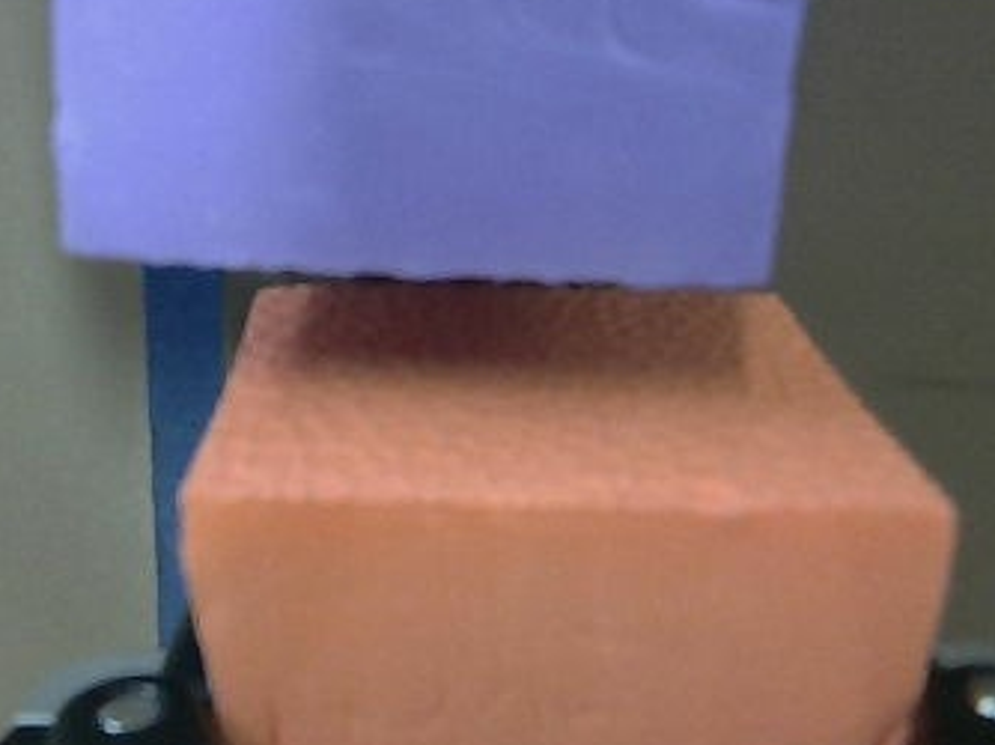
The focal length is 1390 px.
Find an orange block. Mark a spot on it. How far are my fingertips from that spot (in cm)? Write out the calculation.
Where the fingertips would meet: at (526, 575), depth ≈ 15.9 cm
Orange block: at (570, 570), depth ≈ 10.2 cm
Ahead = object depth − fingertip depth = 10.2 − 15.9 = -5.7 cm
Right of the fingertips ≈ -0.1 cm
Down from the fingertips ≈ -1.4 cm
Straight-line distance = √(ahead² + right² + down²) = √((-5.7)² + (-0.1)² + (-1.4)²) = 5.9 cm
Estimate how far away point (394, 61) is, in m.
0.104
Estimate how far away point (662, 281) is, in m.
0.106
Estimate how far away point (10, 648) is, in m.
0.187
